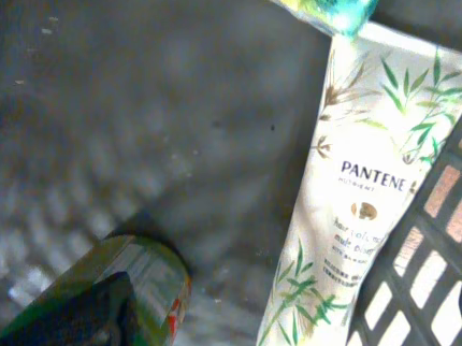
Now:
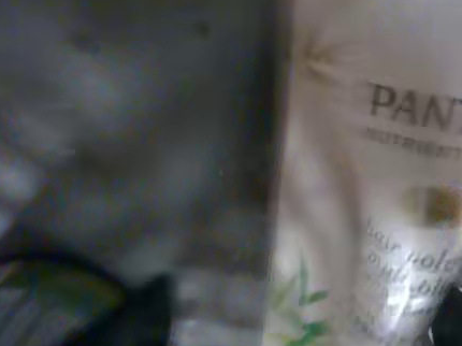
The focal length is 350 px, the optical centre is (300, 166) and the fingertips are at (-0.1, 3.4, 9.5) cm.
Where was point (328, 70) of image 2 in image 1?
[326, 152]
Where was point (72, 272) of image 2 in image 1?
[164, 247]
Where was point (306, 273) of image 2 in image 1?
[301, 255]
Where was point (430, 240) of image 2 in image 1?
[360, 225]
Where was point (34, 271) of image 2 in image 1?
[144, 240]
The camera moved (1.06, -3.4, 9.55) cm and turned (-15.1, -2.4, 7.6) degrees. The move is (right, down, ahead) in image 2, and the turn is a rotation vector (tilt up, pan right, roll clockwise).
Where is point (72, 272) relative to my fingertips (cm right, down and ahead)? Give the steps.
Match in image 1: (164, 247)
Lens distortion: small
Without the rotation = (164, 247) rotated by (15.1, 2.4, -7.6) degrees = (190, 169)
Parallax in x = 190 - 72 = 118 px
Pixels from centre = 190 - 300 = -110 px
Depth = (focal length * move right - pixels from centre * move ahead) / parallax = (350 * 1.06 - (-110) * 9.55) / 118 = (371 - (-1050.5)) / 118 = 1421.5 / 118 = 12.0 cm
Right of the camera = (x - centre x) * depth / focal length = (72 - 300) * 12.0 / 350 = -7.8 cm
Down from the camera = (y - centre y) * depth / focal length = (272 - 166) * 12.0 / 350 = 3.6 cm
Offset = (right, down, depth) - fingertips = (-7.8, 3.6, 12.0) - (-0.1, 3.4, 9.5) = (-7.7, 0.2, 2.5) cm
Would closing now pinch that exact spot? no
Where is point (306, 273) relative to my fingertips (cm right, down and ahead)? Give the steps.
Match in image 1: (301, 255)
Lens distortion: small
Without the rotation = (301, 255) rotated by (15.1, 2.4, -7.6) degrees = (321, 159)
Parallax in y = 159 - 273 = -114 px
Pixels from centre = 159 - 166 = -7 px
Depth = (focal length * move down - pixels from centre * move ahead) / parallax = (350 * (-3.4) - (-7) * 9.55) / (-114) = (-1190 - (-66.85)) / (-114) = -1123.15 / (-114) = 9.9 cm
Right of the camera = (x - centre x) * depth / focal length = (306 - 300) * 9.9 / 350 = 0.2 cm
Down from the camera = (y - centre y) * depth / focal length = (273 - 166) * 9.9 / 350 = 3.0 cm
Offset = (right, down, depth) - fingertips = (0.2, 3.0, 9.9) - (-0.1, 3.4, 9.5) = (0.3, -0.4, 0.4) cm
Would closing now pinch that exact spot? yes
